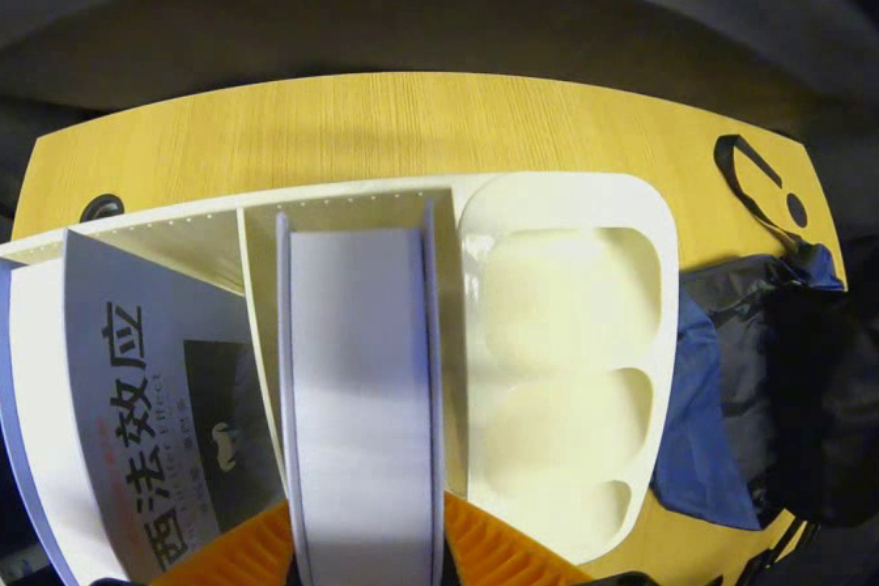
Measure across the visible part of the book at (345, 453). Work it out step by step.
Physical size ≈ 4.1 cm
Opposite edges: (283, 457), (442, 449)
Size in pixels = √((442 − 283)² + (457 − 449)²) = 159 px
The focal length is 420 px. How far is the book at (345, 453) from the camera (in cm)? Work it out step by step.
Depth = focal length × physical size ÷ size in pixels = 420 × 4.1 ÷ 159 = 10.8 cm
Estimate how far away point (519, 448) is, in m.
0.165
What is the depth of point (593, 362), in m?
0.160
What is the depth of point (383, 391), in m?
0.103
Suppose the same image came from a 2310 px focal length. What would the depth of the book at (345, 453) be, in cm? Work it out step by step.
Depth = focal length × physical size ÷ size in pixels = 2310 × 4.1 ÷ 159 = 59.6 cm
